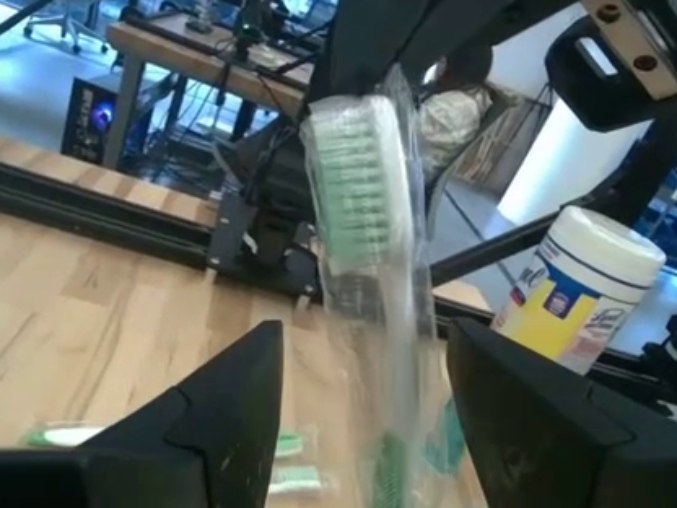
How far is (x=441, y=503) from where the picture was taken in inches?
16.39

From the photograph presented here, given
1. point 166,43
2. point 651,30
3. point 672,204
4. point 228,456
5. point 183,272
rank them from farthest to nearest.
point 672,204
point 166,43
point 183,272
point 651,30
point 228,456

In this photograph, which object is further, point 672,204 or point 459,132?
point 672,204

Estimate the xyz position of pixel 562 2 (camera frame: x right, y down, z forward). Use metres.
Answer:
(0.058, -0.065, 0.136)

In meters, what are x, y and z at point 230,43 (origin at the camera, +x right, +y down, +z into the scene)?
(-0.425, -0.827, 2.042)

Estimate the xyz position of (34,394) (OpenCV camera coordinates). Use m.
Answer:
(-0.211, 0.098, 0.359)

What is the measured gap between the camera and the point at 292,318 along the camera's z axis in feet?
1.865

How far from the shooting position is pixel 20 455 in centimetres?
3.5

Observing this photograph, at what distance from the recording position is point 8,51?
373.2 cm

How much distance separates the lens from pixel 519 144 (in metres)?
4.918

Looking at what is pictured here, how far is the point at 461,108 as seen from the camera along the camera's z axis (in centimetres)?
215.4

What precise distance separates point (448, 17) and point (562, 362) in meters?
0.500

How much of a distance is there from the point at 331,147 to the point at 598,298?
0.484 metres

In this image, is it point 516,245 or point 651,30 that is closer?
point 651,30

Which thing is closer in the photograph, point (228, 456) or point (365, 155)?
point (228, 456)

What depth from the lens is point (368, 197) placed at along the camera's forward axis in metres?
0.092

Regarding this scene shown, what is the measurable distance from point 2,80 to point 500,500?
3.956 meters

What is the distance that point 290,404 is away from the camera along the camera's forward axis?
0.452 meters

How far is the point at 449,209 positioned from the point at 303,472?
413.8 cm

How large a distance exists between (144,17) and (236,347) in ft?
7.375

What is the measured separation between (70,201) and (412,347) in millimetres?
570

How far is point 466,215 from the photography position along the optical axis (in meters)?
4.309

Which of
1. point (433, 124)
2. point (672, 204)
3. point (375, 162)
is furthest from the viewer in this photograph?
point (672, 204)
